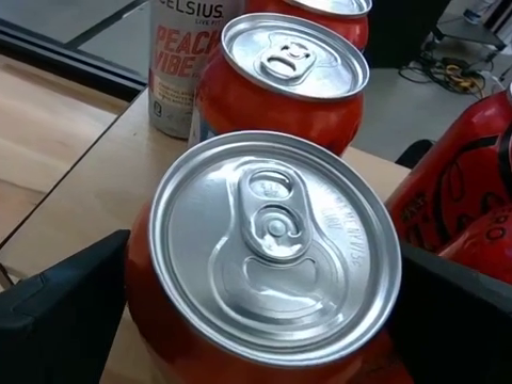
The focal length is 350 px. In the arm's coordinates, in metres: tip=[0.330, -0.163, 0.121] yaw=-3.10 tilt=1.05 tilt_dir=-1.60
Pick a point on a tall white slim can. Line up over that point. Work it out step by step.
Tall white slim can: pixel (182, 58)
Where the gripper would land: (256, 248)
Error right in the image: about -0.032 m
Error up in the image: about 0.135 m
Image right, in the arm's axes = (cos(yaw), sin(yaw)) = (cos(-3.10), sin(-3.10)) = (-0.999, -0.042)
Image up, in the arm's axes = (-sin(yaw), cos(yaw)) = (0.042, -0.999)
Move = error right * image right + error up * image up = -0.032 * (-0.999, -0.042) + 0.135 * (0.042, -0.999) = (0.038, -0.134) m
New position = tip + move = (0.330, -0.163) + (0.038, -0.134) = (0.368, -0.297) m
Distance to move = sqrt(0.038^2 + (-0.134)^2) = 0.139 m
Lined up already (within 0.02 m)? 0.139 >= 0.02, so no
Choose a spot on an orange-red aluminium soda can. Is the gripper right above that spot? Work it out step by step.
Orange-red aluminium soda can: pixel (272, 251)
Where the gripper would land: (256, 248)
Error right in the image: about -0.005 m (measured in the arm's xy plane; from this camera angle, the point appears right of the landing spot)
Error up in the image: about -0.020 m
Image right, in the arm's axes = (cos(yaw), sin(yaw)) = (cos(-3.10), sin(-3.10)) = (-0.999, -0.042)
Image up, in the arm's axes = (-sin(yaw), cos(yaw)) = (0.042, -0.999)
Move = error right * image right + error up * image up = -0.005 * (-0.999, -0.042) + (-0.020) * (0.042, -0.999) = (0.004, 0.020) m
New position = tip + move = (0.330, -0.163) + (0.004, 0.020) = (0.334, -0.143) m
Distance to move = sqrt(0.004^2 + 0.020^2) = 0.02040 m
Lined up (within 0.02 m)? 0.02040 >= 0.02, so no
